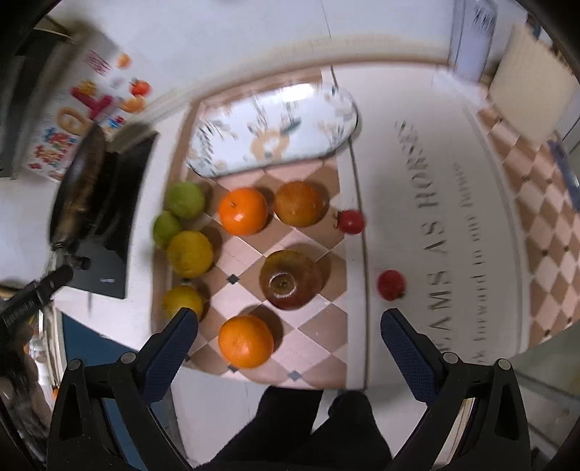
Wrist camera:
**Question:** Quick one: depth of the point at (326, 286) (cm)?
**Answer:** 25 centimetres.

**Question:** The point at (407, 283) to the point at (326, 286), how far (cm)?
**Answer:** Approximately 9 centimetres.

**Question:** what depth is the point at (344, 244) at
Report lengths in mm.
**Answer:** I'd estimate 259 millimetres.

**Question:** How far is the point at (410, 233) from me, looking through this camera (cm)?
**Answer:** The depth is 24 centimetres.

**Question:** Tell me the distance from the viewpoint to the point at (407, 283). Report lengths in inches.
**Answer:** 9 inches or so.

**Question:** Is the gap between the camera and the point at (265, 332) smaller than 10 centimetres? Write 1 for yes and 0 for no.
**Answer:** 0

